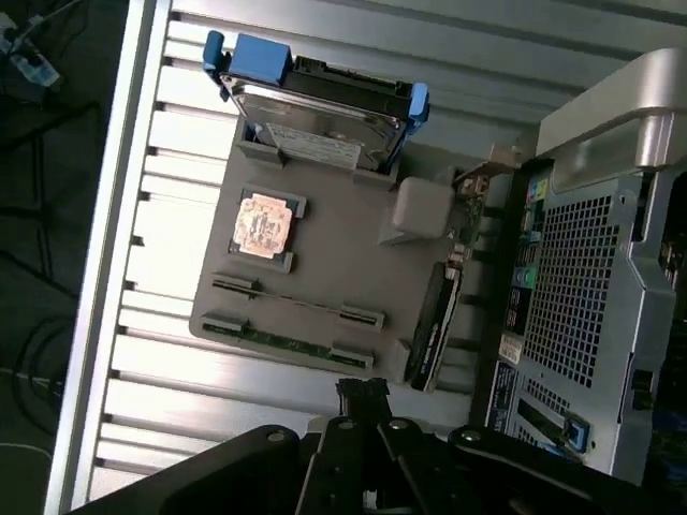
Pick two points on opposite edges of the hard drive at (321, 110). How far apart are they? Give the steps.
Physical size ≈ 11.0 cm
Edge pixels: (213, 80), (409, 135)
Size in pixels = √((409 - 213)² + (135 - 80)²) = 204 px
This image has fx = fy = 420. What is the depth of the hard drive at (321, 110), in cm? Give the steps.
Depth = focal length · physical size / size in pixels = 420 · 11.0 / 204 = 22.6 cm
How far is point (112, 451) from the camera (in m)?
0.367
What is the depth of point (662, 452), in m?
0.356
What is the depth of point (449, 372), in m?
0.371
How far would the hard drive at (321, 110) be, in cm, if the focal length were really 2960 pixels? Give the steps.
Depth = focal length · physical size / size in pixels = 2960 · 11.0 / 204 = 159.6 cm
